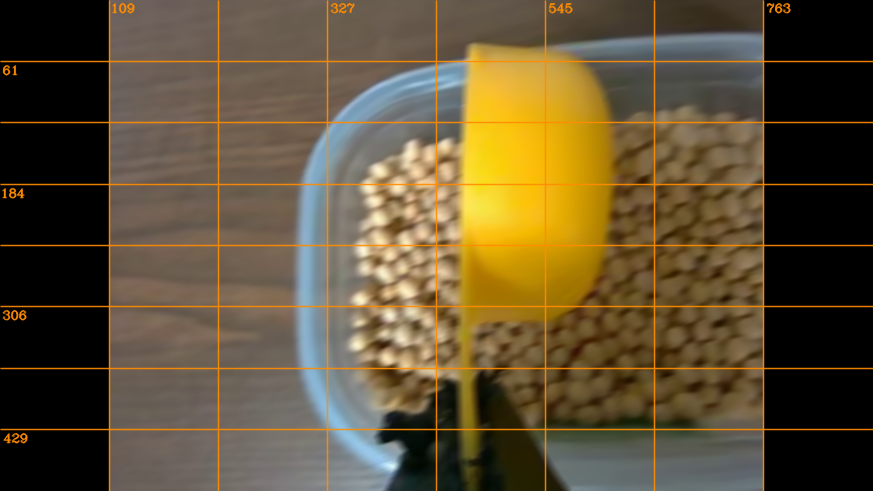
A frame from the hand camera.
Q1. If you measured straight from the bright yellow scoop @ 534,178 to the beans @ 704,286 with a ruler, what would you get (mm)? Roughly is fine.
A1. Approx. 82 mm

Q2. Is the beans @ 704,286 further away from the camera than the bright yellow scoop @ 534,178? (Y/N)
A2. Y

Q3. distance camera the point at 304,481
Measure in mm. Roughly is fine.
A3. Approx. 203 mm

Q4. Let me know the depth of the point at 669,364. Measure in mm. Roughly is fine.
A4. Approx. 142 mm

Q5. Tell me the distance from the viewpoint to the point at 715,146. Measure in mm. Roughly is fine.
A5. Approx. 146 mm

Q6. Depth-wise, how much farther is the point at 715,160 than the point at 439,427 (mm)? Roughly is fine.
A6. Approx. 70 mm

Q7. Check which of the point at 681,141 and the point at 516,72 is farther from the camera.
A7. The point at 681,141

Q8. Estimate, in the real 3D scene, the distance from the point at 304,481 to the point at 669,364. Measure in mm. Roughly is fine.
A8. Approx. 150 mm

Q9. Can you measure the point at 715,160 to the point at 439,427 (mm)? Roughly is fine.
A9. Approx. 121 mm

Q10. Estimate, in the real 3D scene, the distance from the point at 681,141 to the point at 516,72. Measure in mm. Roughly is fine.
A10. Approx. 76 mm

